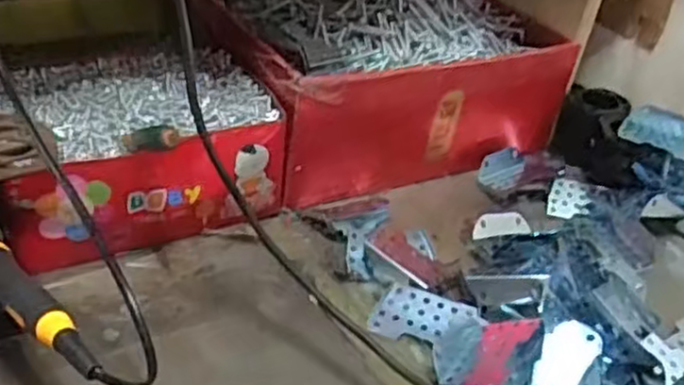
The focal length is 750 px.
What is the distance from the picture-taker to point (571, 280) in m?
0.551

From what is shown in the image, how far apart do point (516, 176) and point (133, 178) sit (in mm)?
344

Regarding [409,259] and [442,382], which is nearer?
[442,382]

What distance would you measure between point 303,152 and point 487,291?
0.173 meters

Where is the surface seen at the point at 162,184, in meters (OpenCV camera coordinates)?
(-0.124, -0.005, 0.519)

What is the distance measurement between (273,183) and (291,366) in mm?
162

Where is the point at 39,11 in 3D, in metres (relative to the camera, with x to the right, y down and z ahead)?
(-0.267, -0.158, 0.670)

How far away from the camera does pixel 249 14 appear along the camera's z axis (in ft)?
2.116

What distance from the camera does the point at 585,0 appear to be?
68.7 cm

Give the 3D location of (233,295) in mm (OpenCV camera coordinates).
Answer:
(-75, 71, 511)

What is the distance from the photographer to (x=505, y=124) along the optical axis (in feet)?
2.332

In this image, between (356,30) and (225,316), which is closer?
(225,316)

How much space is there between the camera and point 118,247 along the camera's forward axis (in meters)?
0.525

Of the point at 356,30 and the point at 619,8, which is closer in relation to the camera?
the point at 356,30

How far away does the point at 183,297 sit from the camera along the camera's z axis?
1.640 feet

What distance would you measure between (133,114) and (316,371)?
8.78 inches

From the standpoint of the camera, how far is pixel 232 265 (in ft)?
1.747

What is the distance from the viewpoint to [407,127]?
2.049 ft

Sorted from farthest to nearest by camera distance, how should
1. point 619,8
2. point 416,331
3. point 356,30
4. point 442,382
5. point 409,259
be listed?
1. point 619,8
2. point 356,30
3. point 409,259
4. point 416,331
5. point 442,382

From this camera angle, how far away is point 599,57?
74.1 centimetres

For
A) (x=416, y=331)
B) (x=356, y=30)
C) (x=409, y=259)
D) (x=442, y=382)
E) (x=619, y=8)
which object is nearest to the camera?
(x=442, y=382)

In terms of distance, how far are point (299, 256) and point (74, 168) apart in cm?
17.3

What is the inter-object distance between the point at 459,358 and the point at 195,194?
0.218 meters
